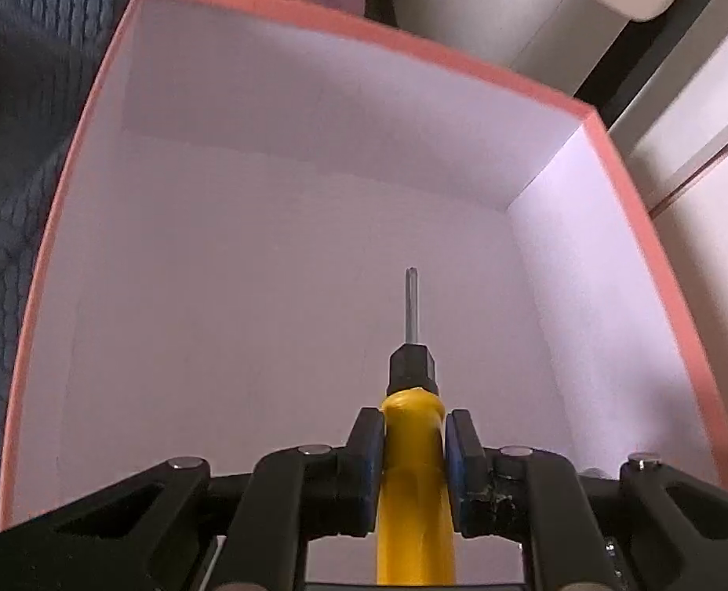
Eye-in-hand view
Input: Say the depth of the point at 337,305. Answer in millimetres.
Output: Relative to the camera, the point at 337,305 sits at a depth of 340 mm.
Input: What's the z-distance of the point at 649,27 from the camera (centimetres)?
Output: Looking through the camera, the point at 649,27 is about 36 cm away.
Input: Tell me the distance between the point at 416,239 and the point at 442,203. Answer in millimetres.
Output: Straight-line distance, the point at 416,239 to the point at 442,203: 47 mm.
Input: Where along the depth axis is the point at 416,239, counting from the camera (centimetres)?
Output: The point at 416,239 appears at a camera distance of 39 cm.
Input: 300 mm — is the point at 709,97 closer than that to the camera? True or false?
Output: False.
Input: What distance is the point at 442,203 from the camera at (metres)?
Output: The point at 442,203 is at a depth of 0.42 m.
